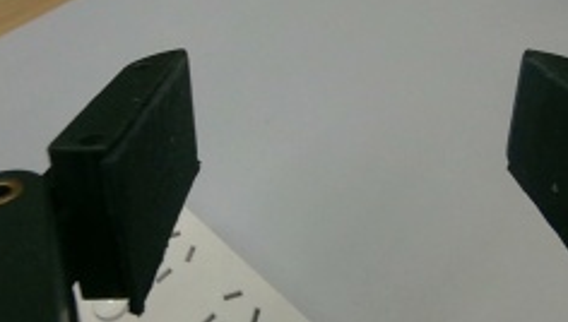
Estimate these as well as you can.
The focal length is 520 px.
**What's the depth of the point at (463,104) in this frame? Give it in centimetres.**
The depth is 32 centimetres.

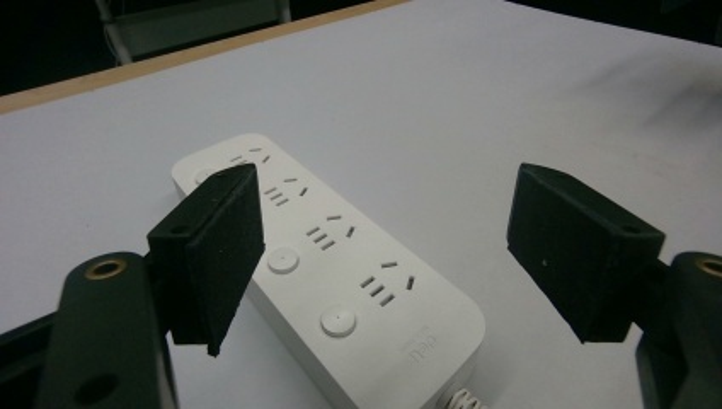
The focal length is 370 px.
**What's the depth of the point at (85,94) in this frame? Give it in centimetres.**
The depth is 37 centimetres.

